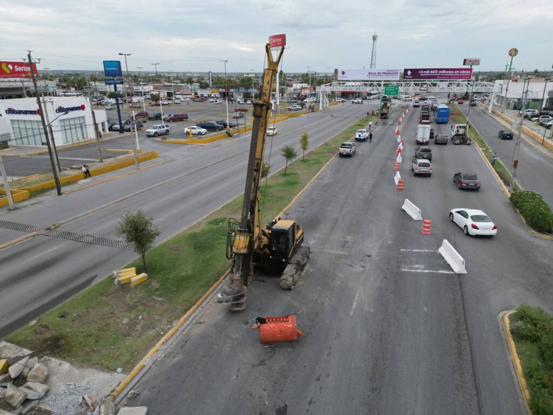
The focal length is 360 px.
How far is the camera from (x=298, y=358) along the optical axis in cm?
1154

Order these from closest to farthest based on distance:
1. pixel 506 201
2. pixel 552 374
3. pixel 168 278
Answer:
1. pixel 552 374
2. pixel 168 278
3. pixel 506 201

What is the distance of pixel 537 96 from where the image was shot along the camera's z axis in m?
79.3

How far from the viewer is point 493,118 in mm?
73500

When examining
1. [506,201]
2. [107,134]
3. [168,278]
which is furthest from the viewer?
[107,134]

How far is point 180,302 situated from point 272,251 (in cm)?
444

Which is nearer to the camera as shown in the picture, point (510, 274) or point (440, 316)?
point (440, 316)

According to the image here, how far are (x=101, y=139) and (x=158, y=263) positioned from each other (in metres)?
44.2

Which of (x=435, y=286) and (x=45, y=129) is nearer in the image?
(x=435, y=286)

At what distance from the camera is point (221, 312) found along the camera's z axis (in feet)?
45.9

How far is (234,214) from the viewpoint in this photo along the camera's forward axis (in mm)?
24125

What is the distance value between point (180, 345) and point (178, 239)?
8.97 meters

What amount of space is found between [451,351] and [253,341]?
6519 mm

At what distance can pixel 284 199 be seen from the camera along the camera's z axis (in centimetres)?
2672

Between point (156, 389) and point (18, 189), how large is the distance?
1016 inches

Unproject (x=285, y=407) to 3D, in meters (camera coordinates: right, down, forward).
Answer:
(0.26, 5.43, 9.77)

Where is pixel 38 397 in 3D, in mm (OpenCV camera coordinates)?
(-6631, 5291, 10000)

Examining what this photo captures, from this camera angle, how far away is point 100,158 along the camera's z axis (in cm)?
3919

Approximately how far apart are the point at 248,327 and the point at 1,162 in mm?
23049

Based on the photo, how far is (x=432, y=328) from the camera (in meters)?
12.8

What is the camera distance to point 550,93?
245ft

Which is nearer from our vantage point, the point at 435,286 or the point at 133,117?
the point at 435,286

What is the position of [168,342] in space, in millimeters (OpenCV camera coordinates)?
(-3710, 4658, 12352)
